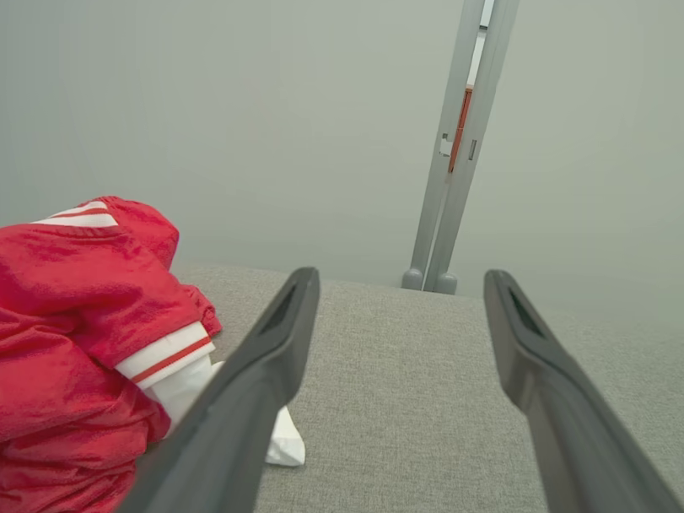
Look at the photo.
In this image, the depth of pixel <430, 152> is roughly 704mm.
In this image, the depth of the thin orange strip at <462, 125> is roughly 685mm.
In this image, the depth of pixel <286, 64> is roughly 660mm.
